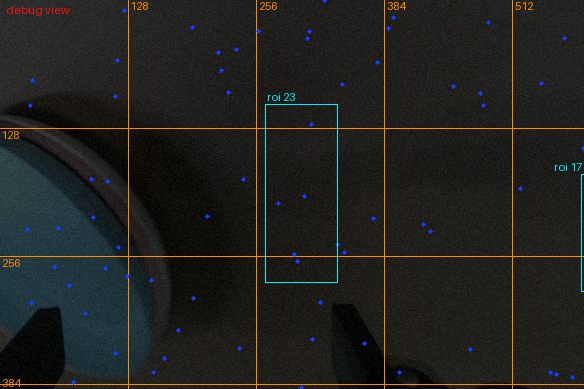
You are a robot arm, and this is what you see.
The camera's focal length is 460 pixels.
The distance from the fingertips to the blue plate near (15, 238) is 22 cm.
